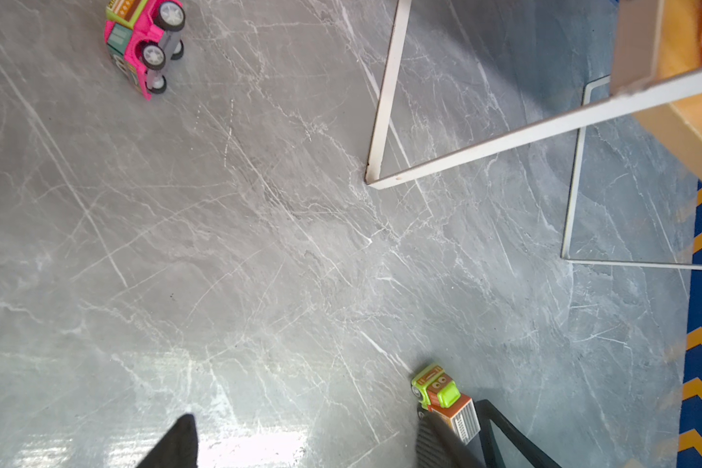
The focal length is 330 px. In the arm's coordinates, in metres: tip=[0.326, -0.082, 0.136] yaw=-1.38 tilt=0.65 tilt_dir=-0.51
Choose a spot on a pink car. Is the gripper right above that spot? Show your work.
Pink car: pixel (138, 30)
Going straight down, the gripper lands at: (219, 336)
Gap right in the image ≈ -0.045 m
Gap up in the image ≈ 0.151 m
Image right, in the arm's axes = (cos(yaw), sin(yaw)) = (cos(-1.38), sin(-1.38)) = (0.190, -0.982)
Image up, in the arm's axes = (-sin(yaw), cos(yaw)) = (0.982, 0.190)
Move = gap right × image right + gap up × image up = -0.045 × (0.190, -0.982) + 0.151 × (0.982, 0.190) = (0.140, 0.073) m
New position = tip + move = (0.326, -0.082) + (0.140, 0.073) = (0.466, -0.009) m
Distance to move = √(0.140² + 0.073²) = 0.158 m
Lined up (within 0.02 m)? 0.158 ≥ 0.02, so no
